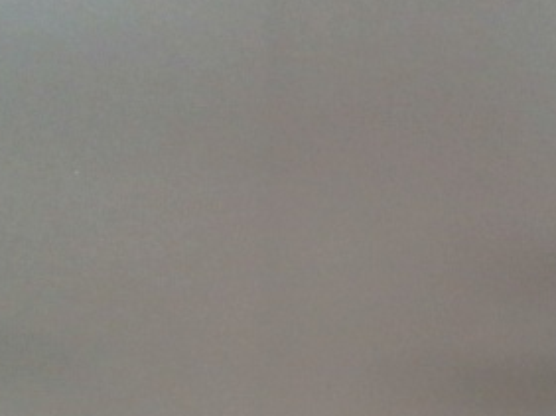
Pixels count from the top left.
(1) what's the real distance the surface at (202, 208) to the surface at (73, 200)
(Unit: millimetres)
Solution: 96
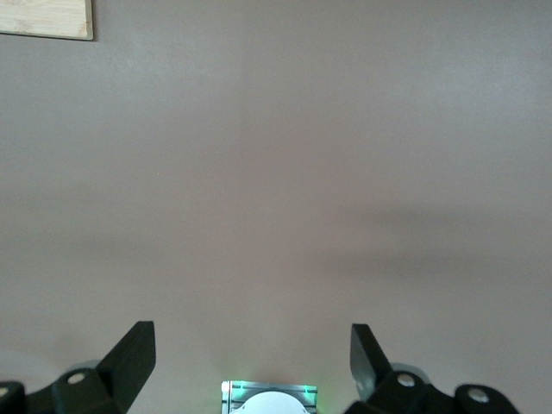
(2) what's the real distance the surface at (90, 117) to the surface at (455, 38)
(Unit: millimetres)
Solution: 591
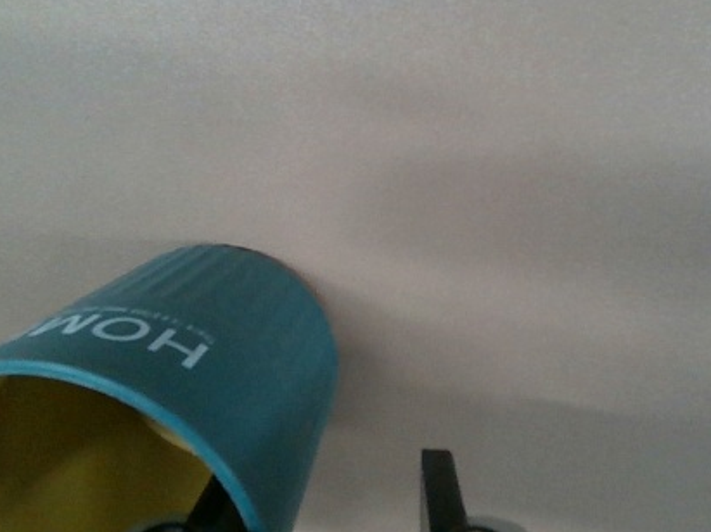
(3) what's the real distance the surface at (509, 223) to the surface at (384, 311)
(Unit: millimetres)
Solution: 46
